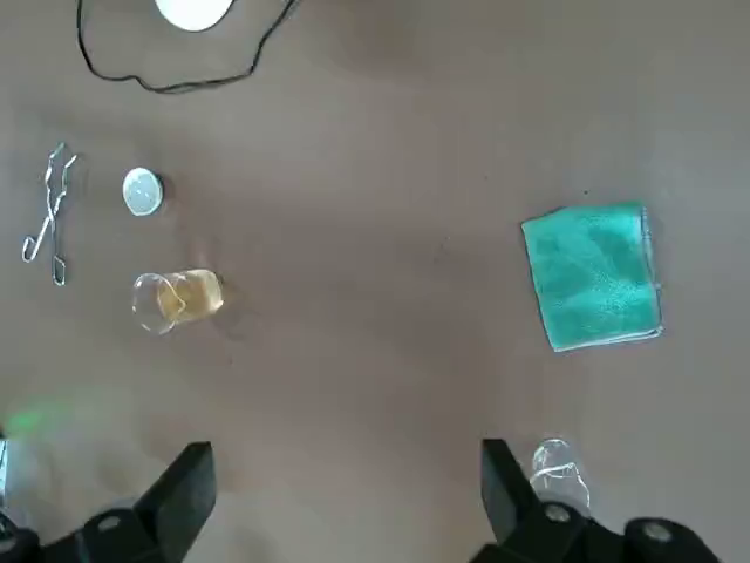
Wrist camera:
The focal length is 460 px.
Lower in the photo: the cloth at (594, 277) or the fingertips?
the fingertips
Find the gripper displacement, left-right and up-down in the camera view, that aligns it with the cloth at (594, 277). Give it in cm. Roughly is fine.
23 cm to the right, 2 cm up
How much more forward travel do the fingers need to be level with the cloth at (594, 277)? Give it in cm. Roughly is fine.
approx. 32 cm
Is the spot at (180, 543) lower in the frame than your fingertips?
yes
